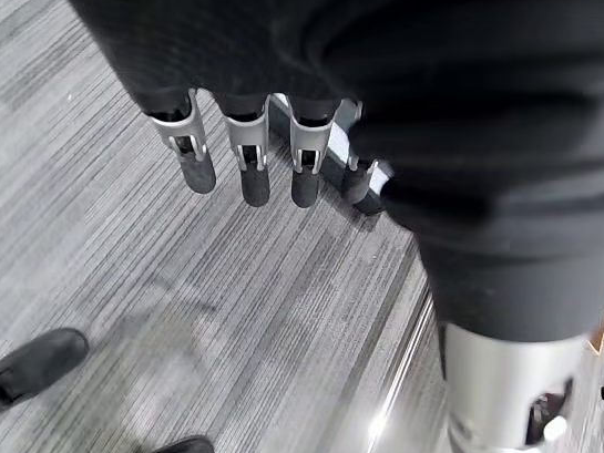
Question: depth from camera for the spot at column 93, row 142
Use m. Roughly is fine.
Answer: About 0.54 metres.

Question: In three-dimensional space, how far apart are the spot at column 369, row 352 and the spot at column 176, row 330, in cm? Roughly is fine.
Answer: About 36 centimetres.

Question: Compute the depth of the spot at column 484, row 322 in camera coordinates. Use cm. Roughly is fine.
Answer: About 7 centimetres.

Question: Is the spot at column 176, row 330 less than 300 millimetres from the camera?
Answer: No.

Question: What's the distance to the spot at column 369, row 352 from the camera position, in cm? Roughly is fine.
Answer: About 65 centimetres.

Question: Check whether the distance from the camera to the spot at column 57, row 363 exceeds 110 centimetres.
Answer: No.

